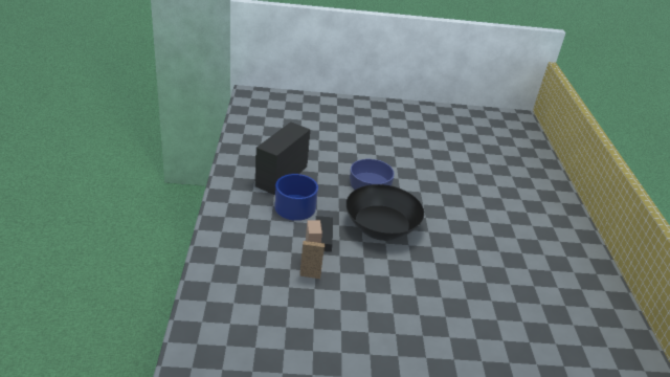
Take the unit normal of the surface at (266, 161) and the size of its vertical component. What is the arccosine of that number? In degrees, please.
90

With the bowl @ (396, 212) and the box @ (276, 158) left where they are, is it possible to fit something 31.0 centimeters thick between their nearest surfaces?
no

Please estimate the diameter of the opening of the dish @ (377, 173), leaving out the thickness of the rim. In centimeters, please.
8.9

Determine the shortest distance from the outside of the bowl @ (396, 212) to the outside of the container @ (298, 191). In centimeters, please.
5.8

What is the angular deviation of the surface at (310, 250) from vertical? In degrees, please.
1

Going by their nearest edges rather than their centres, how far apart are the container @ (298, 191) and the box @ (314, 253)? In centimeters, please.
14.4

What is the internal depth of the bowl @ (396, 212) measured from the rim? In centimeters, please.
3.6

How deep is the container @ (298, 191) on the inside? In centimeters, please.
4.9

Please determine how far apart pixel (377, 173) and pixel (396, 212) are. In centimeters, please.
14.1

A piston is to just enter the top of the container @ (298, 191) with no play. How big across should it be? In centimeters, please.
7.6

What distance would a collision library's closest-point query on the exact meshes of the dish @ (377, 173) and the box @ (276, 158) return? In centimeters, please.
9.9

